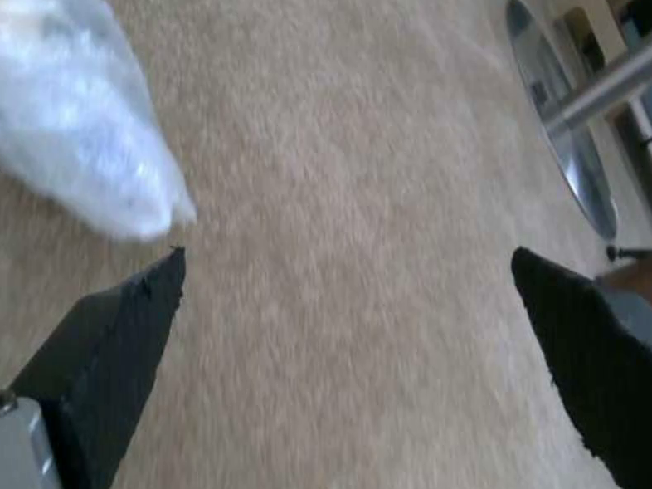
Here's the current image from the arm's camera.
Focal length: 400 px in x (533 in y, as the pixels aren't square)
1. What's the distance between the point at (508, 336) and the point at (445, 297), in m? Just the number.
0.124
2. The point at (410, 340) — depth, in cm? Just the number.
36.5
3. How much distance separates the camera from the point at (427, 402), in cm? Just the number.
35.2
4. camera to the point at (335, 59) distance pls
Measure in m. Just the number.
0.429
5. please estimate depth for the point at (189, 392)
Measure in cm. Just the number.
22.2
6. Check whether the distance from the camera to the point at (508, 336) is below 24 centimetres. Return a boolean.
False
